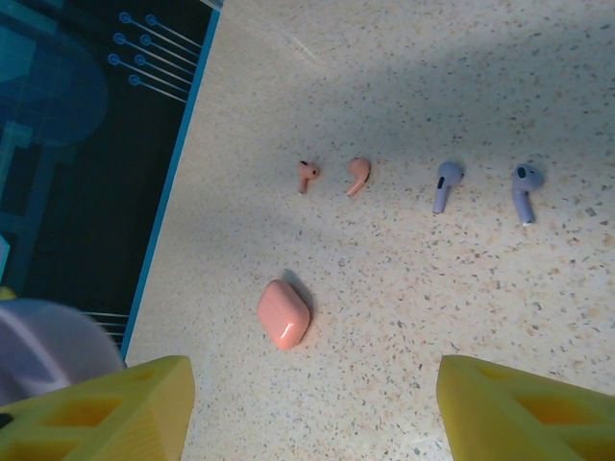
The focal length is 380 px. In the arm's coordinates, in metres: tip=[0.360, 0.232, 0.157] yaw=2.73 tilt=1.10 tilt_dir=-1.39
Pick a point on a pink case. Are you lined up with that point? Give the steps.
Pink case: pixel (282, 312)
Spot straight below the gripper: (534, 376)
Offset right in the image ~ -0.176 m
Offset up in the image ~ 0.053 m
Image right, in the arm's axes = (cos(yaw), sin(yaw)) = (cos(2.73), sin(2.73)) = (-0.916, 0.400)
Image up, in the arm's axes = (-sin(yaw), cos(yaw)) = (-0.400, -0.916)
Move = offset right * image right + offset up * image up = -0.176 * (-0.916, 0.400) + 0.053 * (-0.400, -0.916) = (0.140, -0.119) m
New position = tip + move = (0.360, 0.232) + (0.140, -0.119) = (0.500, 0.113) m
Distance to move = sqrt(0.140**2 + (-0.119)**2) = 0.184 m
Lined up (within 0.02 m)? 0.184 >= 0.02, so no
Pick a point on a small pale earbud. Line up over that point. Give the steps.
Small pale earbud: pixel (449, 172)
Spot straight below the gripper: (534, 376)
Offset right in the image ~ -0.019 m
Offset up in the image ~ 0.118 m
Image right, in the arm's axes = (cos(yaw), sin(yaw)) = (cos(2.73), sin(2.73)) = (-0.916, 0.400)
Image up, in the arm's axes = (-sin(yaw), cos(yaw)) = (-0.400, -0.916)
Move = offset right * image right + offset up * image up = -0.019 * (-0.916, 0.400) + 0.118 * (-0.400, -0.916) = (-0.030, -0.116) m
New position = tip + move = (0.360, 0.232) + (-0.030, -0.116) = (0.330, 0.116) m
Distance to move = sqrt((-0.030)**2 + (-0.116)**2) = 0.120 m
Lined up already (within 0.02 m)? 0.120 >= 0.02, so no
